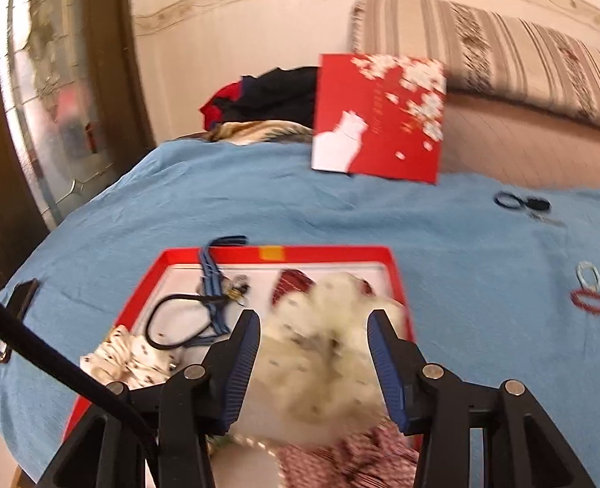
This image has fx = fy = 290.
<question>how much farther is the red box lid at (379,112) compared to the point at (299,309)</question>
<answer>26 cm.</answer>
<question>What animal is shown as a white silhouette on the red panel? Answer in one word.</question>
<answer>Cat</answer>
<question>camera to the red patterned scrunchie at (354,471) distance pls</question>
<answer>12 cm.</answer>
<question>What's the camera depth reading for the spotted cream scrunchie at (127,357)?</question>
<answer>18 cm.</answer>
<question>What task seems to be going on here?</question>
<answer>Sorting hair accessories in a box</answer>
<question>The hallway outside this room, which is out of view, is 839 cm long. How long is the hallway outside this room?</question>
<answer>The hallway is 839 cm long.</answer>
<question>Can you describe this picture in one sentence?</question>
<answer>A two-fingered gripper is above an open red-rimmed box of scrunchies and hair ties on a surface covered in blue cloth, with a red floral panel standing behind it.</answer>
